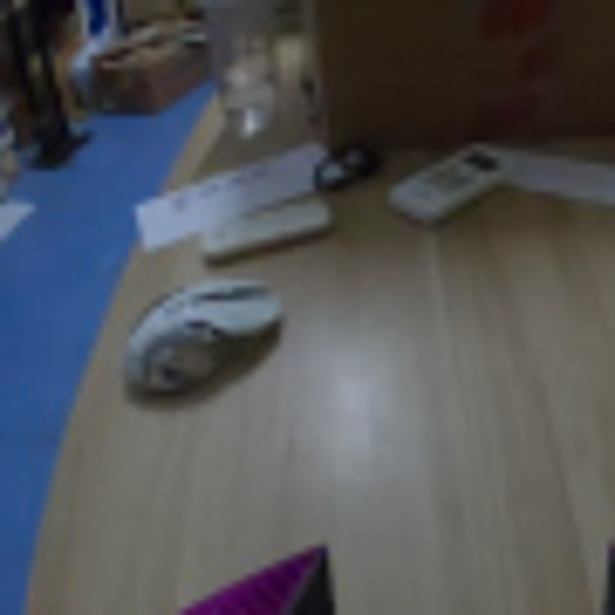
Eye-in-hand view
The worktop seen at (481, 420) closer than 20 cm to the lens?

No

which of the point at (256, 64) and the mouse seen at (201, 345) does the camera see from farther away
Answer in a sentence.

The point at (256, 64) is more distant.

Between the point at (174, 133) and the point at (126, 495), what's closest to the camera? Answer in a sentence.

The point at (126, 495) is nearer the lens.

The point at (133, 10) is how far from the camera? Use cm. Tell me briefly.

Looks like 294.1 cm.

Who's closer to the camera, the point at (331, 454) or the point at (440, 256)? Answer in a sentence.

The nearer one is the point at (331, 454).

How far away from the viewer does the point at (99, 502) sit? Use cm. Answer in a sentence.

It's roughly 36.9 cm from the lens.

